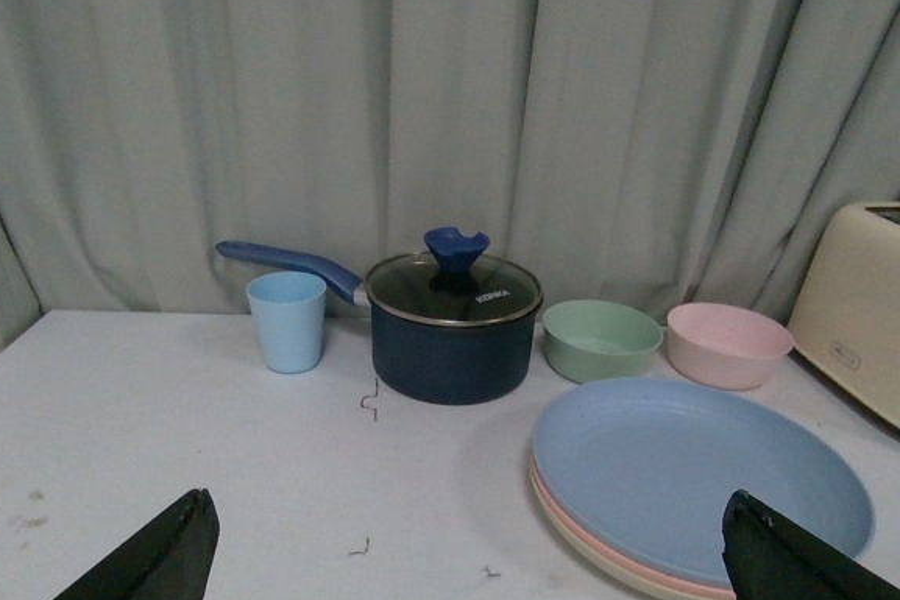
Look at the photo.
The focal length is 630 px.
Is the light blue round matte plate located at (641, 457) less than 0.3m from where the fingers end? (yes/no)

no

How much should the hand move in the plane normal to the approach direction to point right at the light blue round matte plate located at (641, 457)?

right by 0.188m, down by 0.248m

